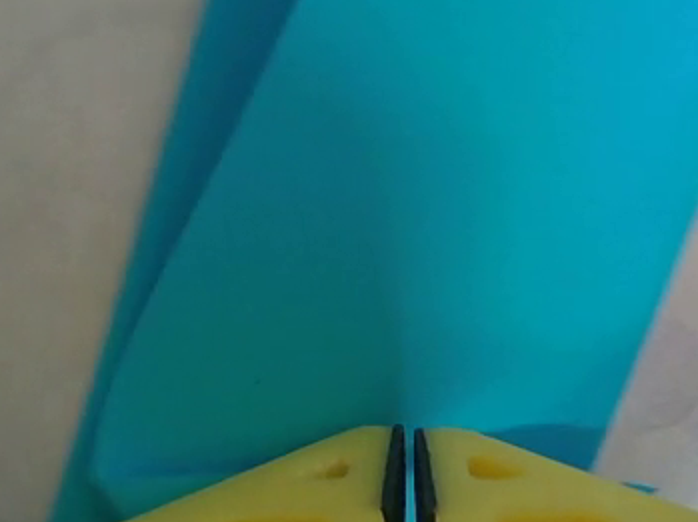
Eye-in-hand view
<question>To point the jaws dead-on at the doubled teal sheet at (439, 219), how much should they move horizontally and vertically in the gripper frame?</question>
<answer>0.3 cm to the right, 2.7 cm up</answer>
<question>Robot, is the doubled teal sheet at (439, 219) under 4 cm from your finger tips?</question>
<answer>yep</answer>
